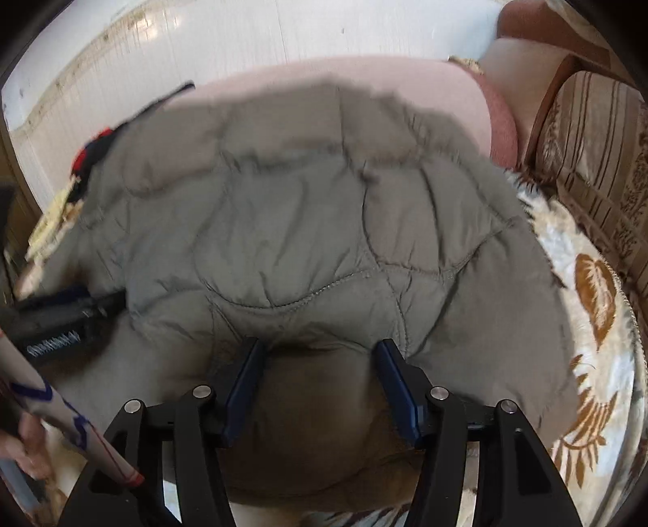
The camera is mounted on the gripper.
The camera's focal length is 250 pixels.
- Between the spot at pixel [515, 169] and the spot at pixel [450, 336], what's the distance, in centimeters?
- 47.4cm
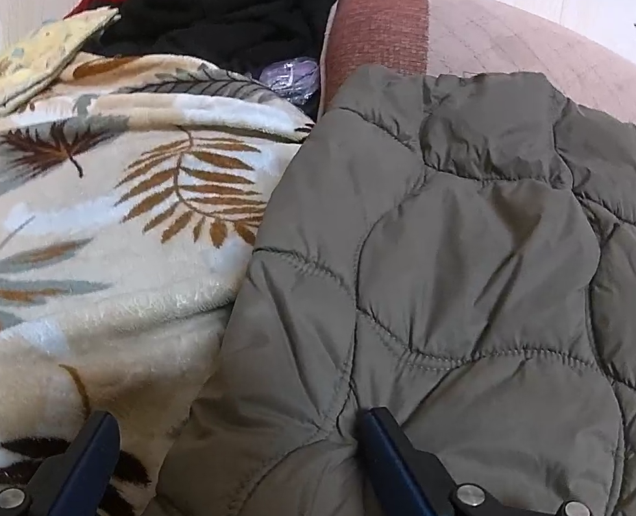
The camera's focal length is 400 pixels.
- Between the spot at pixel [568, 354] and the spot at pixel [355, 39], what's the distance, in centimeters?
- 37.0cm
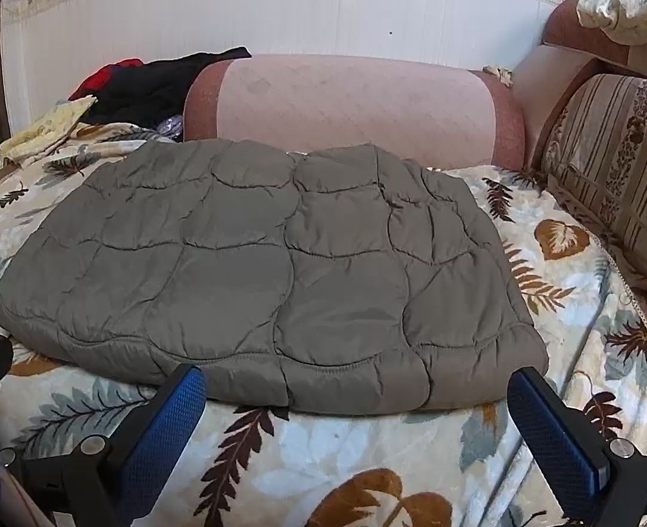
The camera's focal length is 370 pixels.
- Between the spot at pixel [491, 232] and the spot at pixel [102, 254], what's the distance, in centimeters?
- 38.1cm
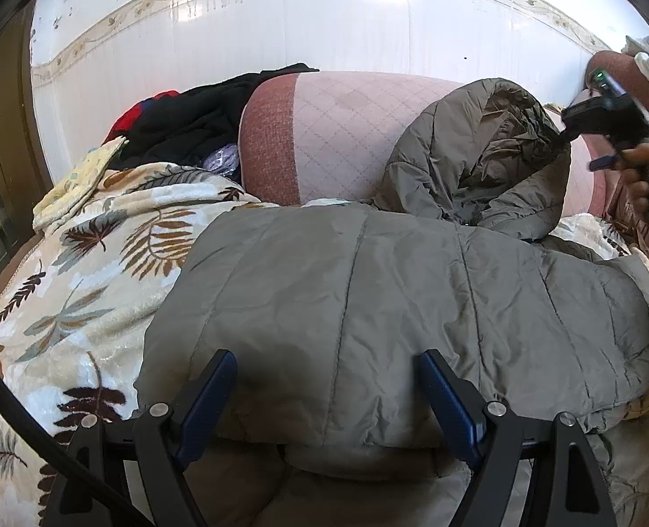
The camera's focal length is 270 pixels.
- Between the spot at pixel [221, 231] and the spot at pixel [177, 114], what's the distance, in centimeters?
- 45.3cm
